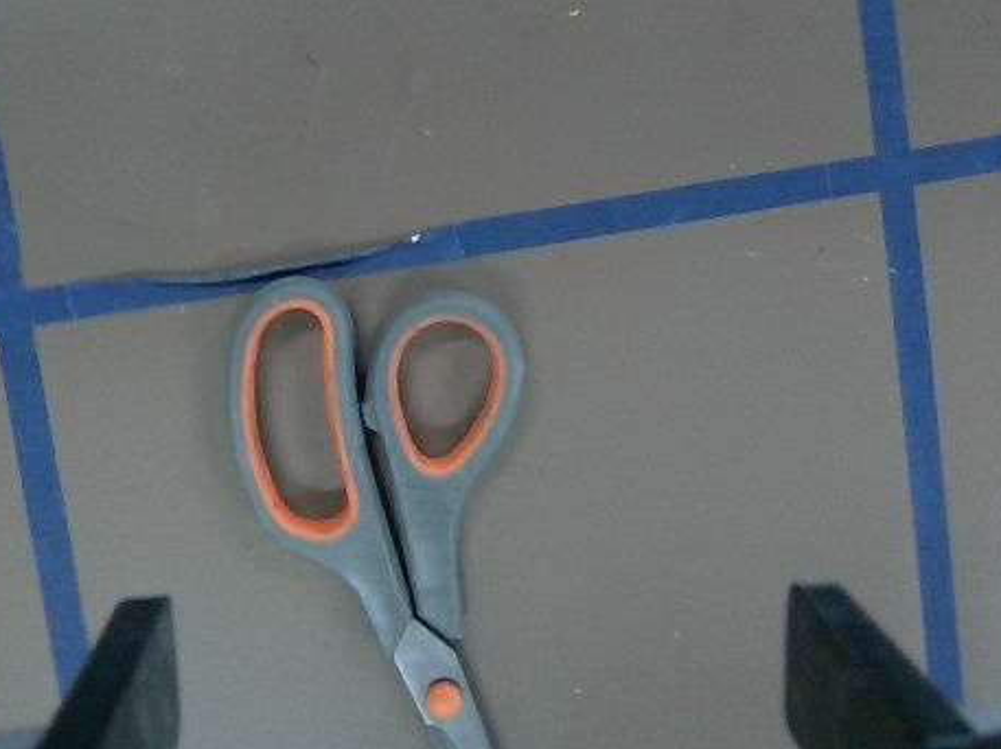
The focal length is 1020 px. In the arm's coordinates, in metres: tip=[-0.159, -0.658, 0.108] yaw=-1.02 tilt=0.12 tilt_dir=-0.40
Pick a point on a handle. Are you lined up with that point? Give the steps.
Handle: at (353, 544)
Going straight down, the gripper lands at: (410, 453)
Gap right in the image ≈ -0.016 m
Gap up in the image ≈ -0.023 m
Image right, in the arm's axes = (cos(yaw), sin(yaw)) = (cos(-1.02), sin(-1.02)) = (0.523, -0.852)
Image up, in the arm's axes = (-sin(yaw), cos(yaw)) = (0.852, 0.523)
Move = gap right × image right + gap up × image up = -0.016 × (0.523, -0.852) + (-0.023) × (0.852, 0.523) = (-0.028, 0.002) m
New position = tip + move = (-0.159, -0.658) + (-0.028, 0.002) = (-0.187, -0.656) m
Distance to move = √((-0.028)² + 0.002²) = 0.028 m
Lined up (within 0.02 m)? 0.028 ≥ 0.02, so no
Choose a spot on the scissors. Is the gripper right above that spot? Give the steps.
Scissors: at (406, 506)
Going straight down, the gripper lands at: (410, 453)
Gap right in the image ≈ -0.001 m
Gap up in the image ≈ -0.015 m
Image right, in the arm's axes = (cos(yaw), sin(yaw)) = (cos(-1.02), sin(-1.02)) = (0.523, -0.852)
Image up, in the arm's axes = (-sin(yaw), cos(yaw)) = (0.852, 0.523)
Move = gap right × image right + gap up × image up = -0.001 × (0.523, -0.852) + (-0.015) × (0.852, 0.523) = (-0.013, -0.007) m
New position = tip + move = (-0.159, -0.658) + (-0.013, -0.007) = (-0.172, -0.665) m
Distance to move = √((-0.013)² + (-0.007)²) = 0.015 m
Lined up (within 0.02 m)? 0.015 < 0.02, so yes
